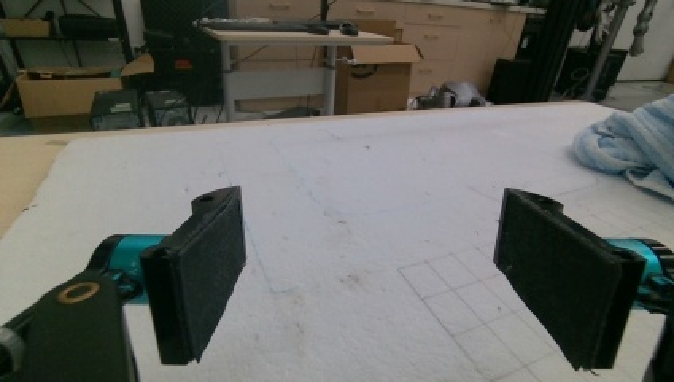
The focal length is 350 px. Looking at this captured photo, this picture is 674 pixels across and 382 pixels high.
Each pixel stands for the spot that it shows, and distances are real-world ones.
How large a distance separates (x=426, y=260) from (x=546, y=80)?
1613 mm

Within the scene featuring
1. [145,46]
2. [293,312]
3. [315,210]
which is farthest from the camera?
[145,46]

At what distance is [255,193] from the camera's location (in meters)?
0.27

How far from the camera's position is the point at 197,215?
0.08m

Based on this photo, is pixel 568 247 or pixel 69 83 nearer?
pixel 568 247

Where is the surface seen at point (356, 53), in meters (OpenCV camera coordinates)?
(0.130, -0.913, 2.288)

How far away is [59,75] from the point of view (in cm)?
208.9

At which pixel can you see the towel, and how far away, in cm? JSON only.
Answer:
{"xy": [631, 144], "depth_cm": 33.3}

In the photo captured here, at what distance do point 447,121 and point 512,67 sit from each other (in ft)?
8.67

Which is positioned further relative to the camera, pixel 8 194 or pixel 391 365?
pixel 8 194

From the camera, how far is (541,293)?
0.08m

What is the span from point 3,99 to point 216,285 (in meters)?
2.85

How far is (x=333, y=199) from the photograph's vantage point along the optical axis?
26.3 cm

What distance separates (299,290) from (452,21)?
3111 mm

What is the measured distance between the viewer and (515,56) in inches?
123.95

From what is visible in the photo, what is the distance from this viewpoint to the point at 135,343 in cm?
14.1

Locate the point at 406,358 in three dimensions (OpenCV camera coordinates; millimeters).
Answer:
(30, 73, 149)

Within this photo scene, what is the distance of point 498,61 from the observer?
3.00m
